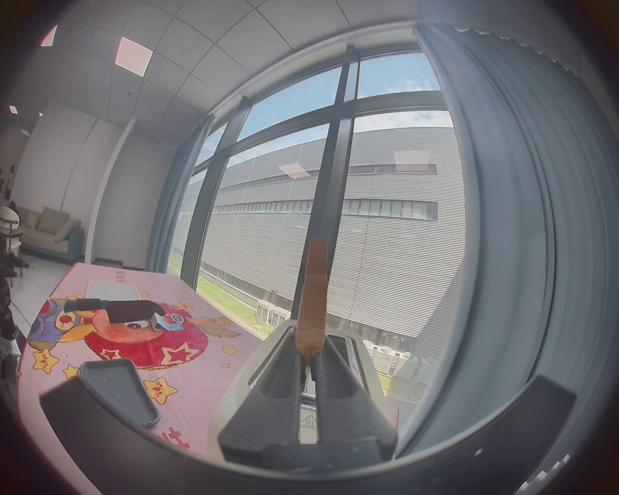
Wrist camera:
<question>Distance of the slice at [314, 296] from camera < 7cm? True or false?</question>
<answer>False.</answer>
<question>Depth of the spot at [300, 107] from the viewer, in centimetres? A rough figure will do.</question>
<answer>114cm.</answer>
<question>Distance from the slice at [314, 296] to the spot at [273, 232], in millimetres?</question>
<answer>960mm.</answer>
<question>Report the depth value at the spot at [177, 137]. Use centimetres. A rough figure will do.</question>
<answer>237cm.</answer>
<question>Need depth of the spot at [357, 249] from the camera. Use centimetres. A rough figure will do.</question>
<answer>74cm.</answer>
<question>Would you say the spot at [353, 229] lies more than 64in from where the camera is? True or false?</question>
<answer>False.</answer>
